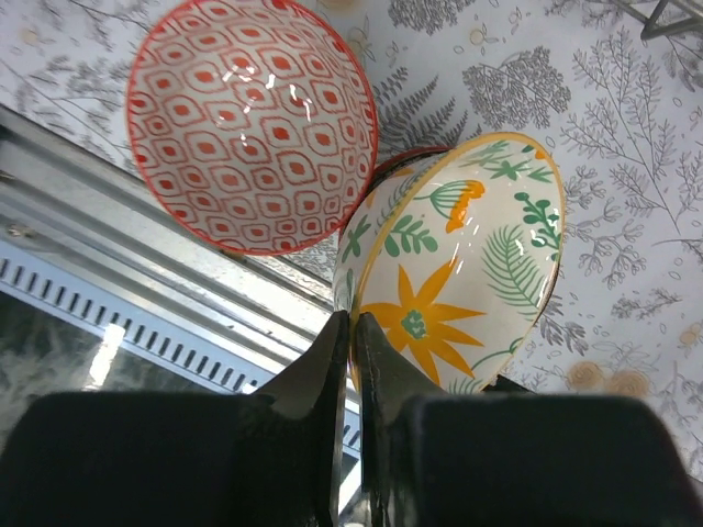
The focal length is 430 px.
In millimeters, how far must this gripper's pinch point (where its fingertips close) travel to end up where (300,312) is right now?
194

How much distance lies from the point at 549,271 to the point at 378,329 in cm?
11.3

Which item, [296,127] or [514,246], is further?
[296,127]

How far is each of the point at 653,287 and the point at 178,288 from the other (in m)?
0.372

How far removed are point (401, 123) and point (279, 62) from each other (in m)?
0.115

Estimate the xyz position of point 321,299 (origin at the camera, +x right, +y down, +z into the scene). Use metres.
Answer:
(-0.027, 0.024, 0.335)

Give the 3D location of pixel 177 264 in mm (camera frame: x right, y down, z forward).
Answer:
(-135, -4, 325)

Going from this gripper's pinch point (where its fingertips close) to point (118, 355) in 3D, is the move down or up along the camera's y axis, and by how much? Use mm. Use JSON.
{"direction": "down", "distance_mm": 52}

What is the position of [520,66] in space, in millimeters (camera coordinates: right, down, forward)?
(111, -137, 288)

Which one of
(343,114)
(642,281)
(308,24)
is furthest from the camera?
(642,281)

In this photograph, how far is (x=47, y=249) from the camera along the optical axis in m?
0.320

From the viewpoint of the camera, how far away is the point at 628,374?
36.0cm

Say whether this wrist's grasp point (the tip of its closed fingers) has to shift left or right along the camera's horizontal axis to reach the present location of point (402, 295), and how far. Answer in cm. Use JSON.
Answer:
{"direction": "right", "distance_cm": 2.1}

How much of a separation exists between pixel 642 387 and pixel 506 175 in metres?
0.293

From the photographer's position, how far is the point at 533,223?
0.635 ft

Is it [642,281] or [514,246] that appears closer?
[514,246]

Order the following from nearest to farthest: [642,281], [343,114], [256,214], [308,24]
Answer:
[308,24]
[343,114]
[256,214]
[642,281]

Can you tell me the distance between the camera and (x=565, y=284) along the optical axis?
0.334 m

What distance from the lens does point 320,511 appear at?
6.8 centimetres

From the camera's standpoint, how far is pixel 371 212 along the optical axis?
162mm

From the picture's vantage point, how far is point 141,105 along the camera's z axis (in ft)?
0.654

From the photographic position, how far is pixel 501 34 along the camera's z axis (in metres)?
0.282

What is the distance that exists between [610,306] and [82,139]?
41.5 centimetres

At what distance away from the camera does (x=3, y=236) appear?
0.316m

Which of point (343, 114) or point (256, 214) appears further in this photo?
point (256, 214)

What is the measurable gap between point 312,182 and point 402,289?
9.2 centimetres

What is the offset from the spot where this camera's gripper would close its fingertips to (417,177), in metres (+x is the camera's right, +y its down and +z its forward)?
(0.023, -0.051, 0.005)
